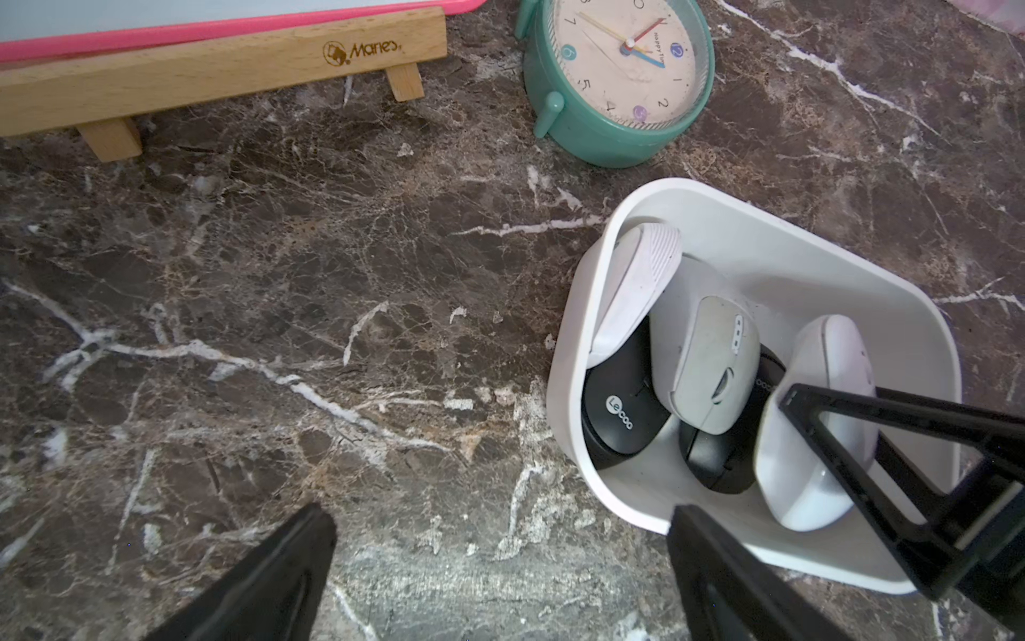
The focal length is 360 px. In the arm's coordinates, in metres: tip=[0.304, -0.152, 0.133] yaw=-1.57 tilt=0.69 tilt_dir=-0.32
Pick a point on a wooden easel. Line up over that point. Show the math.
Wooden easel: at (91, 94)
Where the gripper would land: (450, 450)
Error right in the picture: about -0.154 m
Error up in the picture: about 0.143 m
Picture right, in the arm's axes = (cos(yaw), sin(yaw)) = (cos(-1.57), sin(-1.57)) = (0.001, -1.000)
Picture up, in the arm's axes = (-sin(yaw), cos(yaw)) = (1.000, 0.001)
Move = error right * picture right + error up * picture up = -0.154 * (0.001, -1.000) + 0.143 * (1.000, 0.001) = (0.143, 0.154) m
Target = tip + move = (0.304, -0.152) + (0.143, 0.154) = (0.447, 0.002) m
Length of the move = sqrt(0.143^2 + 0.154^2) = 0.210 m
Already lined up (within 0.02 m)? 0.210 >= 0.02, so no
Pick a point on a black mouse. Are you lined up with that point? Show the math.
Black mouse: at (717, 455)
Where the gripper would land: (450, 450)
Error right in the picture: about 0.161 m
Error up in the picture: about -0.005 m
Picture right, in the arm's axes = (cos(yaw), sin(yaw)) = (cos(-1.57), sin(-1.57)) = (0.001, -1.000)
Picture up, in the arm's axes = (-sin(yaw), cos(yaw)) = (1.000, 0.001)
Move = error right * picture right + error up * picture up = 0.161 * (0.001, -1.000) + (-0.005) * (1.000, 0.001) = (-0.005, -0.161) m
Target = tip + move = (0.304, -0.152) + (-0.005, -0.161) = (0.299, -0.313) m
Length of the move = sqrt((-0.005)^2 + (-0.161)^2) = 0.161 m
Lined up (within 0.02 m)? 0.161 >= 0.02, so no
